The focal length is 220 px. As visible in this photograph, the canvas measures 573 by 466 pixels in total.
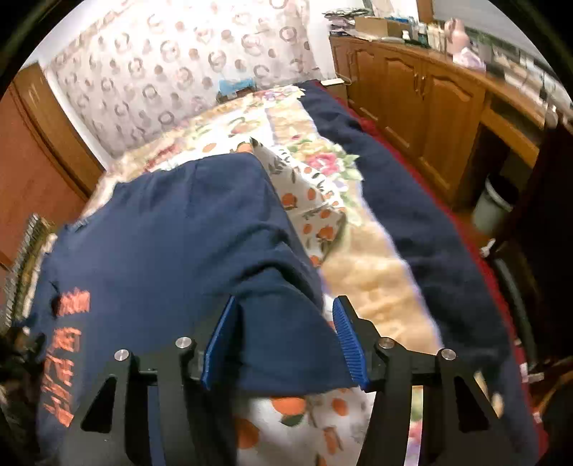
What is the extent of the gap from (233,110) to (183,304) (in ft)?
3.594

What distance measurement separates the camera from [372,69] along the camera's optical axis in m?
1.040

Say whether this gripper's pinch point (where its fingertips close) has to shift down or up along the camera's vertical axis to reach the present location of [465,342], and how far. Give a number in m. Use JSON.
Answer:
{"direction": "down", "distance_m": 0.097}

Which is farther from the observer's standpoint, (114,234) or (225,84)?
(225,84)

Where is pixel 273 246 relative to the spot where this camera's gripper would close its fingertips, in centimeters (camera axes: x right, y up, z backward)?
(-0.9, 3.7, -0.8)

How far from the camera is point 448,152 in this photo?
813mm

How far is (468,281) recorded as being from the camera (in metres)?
0.262

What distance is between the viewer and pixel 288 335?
0.362ft

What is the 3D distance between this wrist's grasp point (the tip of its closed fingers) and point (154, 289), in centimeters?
9.0

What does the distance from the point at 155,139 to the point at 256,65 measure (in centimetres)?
100.5

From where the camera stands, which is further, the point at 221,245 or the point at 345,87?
the point at 345,87

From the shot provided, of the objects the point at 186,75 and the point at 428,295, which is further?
the point at 186,75

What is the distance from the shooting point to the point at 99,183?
37.07 inches

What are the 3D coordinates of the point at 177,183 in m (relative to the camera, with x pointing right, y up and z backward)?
(-0.100, 0.058, -0.187)

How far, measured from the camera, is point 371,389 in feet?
0.189

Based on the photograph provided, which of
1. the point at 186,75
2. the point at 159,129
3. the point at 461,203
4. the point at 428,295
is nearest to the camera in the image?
the point at 428,295

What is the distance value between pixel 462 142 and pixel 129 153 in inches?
71.45

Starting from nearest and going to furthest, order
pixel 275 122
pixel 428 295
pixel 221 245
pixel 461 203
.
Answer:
pixel 221 245 < pixel 428 295 < pixel 275 122 < pixel 461 203

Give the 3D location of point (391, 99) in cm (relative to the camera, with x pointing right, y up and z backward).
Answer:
(64.0, 89.2, -104.9)

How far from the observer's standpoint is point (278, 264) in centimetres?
12.9

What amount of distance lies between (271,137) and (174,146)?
528 mm

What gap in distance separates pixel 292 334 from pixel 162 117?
2.077 metres

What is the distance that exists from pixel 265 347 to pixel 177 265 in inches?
3.17

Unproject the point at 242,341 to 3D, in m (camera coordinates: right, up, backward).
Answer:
(-0.022, -0.049, -0.109)

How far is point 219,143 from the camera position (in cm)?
76.6

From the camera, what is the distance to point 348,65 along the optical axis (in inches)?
49.83

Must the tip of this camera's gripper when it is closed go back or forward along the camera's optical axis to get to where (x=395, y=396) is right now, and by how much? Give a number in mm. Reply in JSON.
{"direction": "back", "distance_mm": 81}
